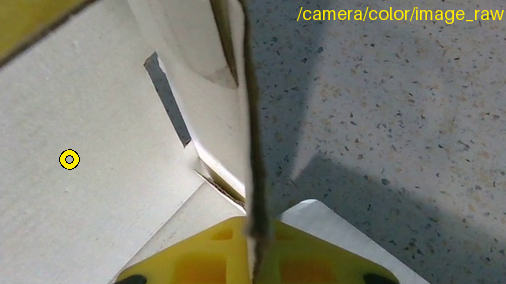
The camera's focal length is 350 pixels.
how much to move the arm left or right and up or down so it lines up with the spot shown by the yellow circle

Left: 4.8 centimeters and up: 2.0 centimeters

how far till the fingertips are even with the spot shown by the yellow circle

0.7 centimeters

